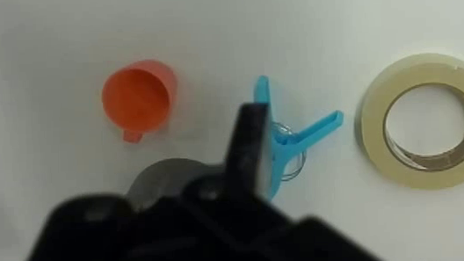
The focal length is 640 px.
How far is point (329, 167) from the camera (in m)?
0.585
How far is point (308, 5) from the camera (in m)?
0.539
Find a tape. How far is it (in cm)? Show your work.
Pixel: (444, 170)
Opposite edges: (394, 62), (462, 181)
Size in pixels = sqrt((462 - 394)^2 + (181 - 62)^2) = 137 px
Physical size: about 12.3 cm
Depth = focal length * physical size / size in pixels = 640 * 12.3 / 137 = 57.5 cm
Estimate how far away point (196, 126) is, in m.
0.576
